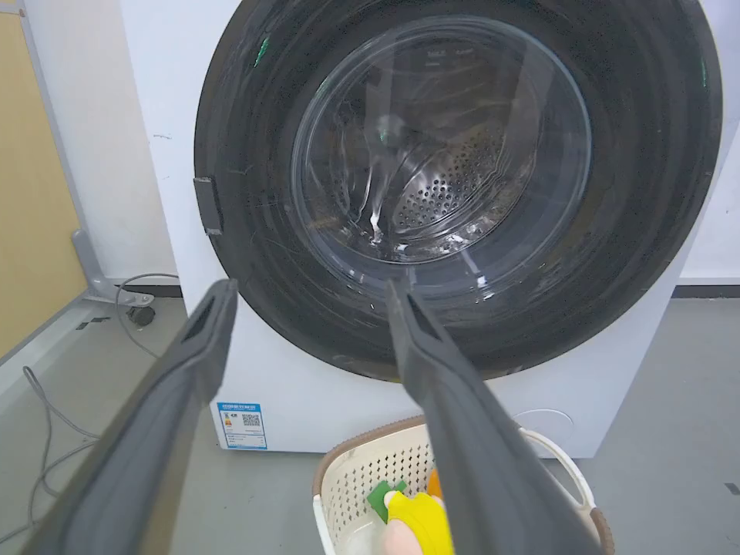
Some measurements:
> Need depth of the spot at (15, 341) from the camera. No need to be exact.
Seen from the camera, the spot at (15, 341) lies at a depth of 29 in.
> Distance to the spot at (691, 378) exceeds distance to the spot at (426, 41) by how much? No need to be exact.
The depth offset of the spot at (691, 378) relative to the spot at (426, 41) is 19 in.
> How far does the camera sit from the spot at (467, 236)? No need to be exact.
From the lens, the spot at (467, 236) is about 19 in away.
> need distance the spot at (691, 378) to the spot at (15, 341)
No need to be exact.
From the spot at (691, 378) to the spot at (15, 341) it is 58 in.
